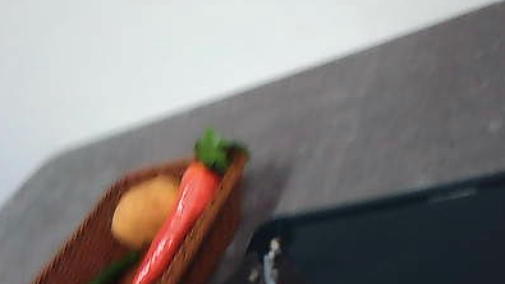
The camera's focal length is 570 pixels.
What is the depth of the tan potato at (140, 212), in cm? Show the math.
True span ≈ 8.3 cm
Endpoints: (121, 241), (165, 175)
Apparent span = sqrt((165 - 121)^2 + (241 - 175)^2) = 79 px
Depth = focal length * true span / apparent span = 570 * 8.3 / 79 = 59.9 cm
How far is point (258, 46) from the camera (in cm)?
85.6
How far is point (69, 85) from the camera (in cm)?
99.9
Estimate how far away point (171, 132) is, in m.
0.91
